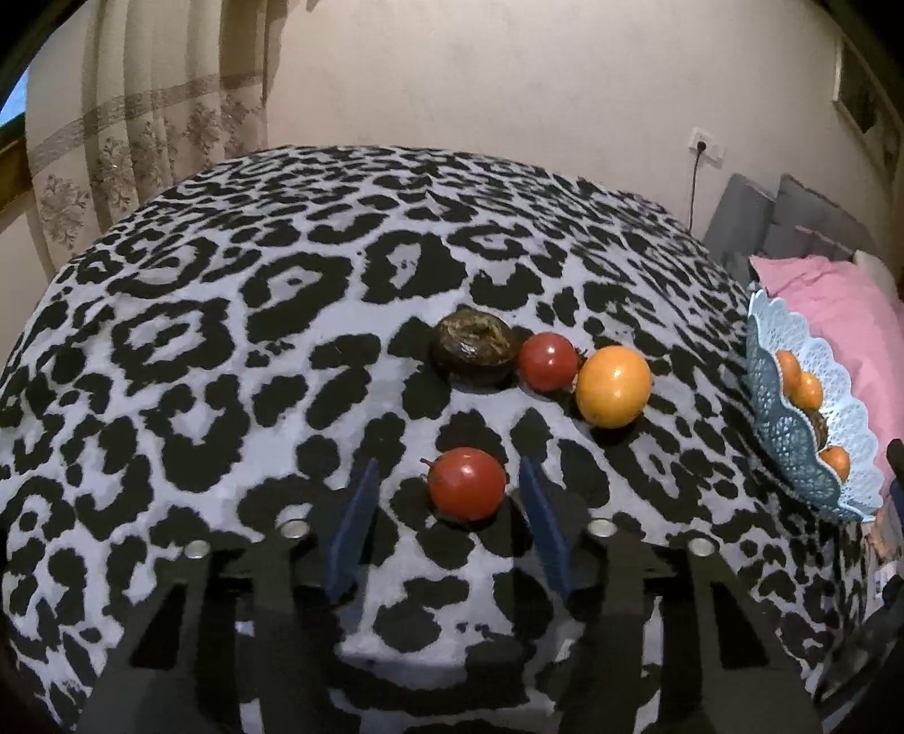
Q1. The orange fruit near x=613, y=387 — depth?
Options: 7 centimeters | 14 centimeters | 67 centimeters | 31 centimeters
A1. 14 centimeters

Q2. how wide the red round fruit near x=466, y=483 is?
Options: 5 centimeters | 3 centimeters
A2. 3 centimeters

Q3. Please tell me the depth of the leopard-print tablecloth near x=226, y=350 as seen from the camera.
Options: 15 centimeters | 30 centimeters
A3. 15 centimeters

Q4. I want to know how far the dark wrinkled fruit near x=473, y=350 is from the orange fruit near x=613, y=387.
Options: 10 centimeters | 7 centimeters | 16 centimeters | 25 centimeters
A4. 7 centimeters

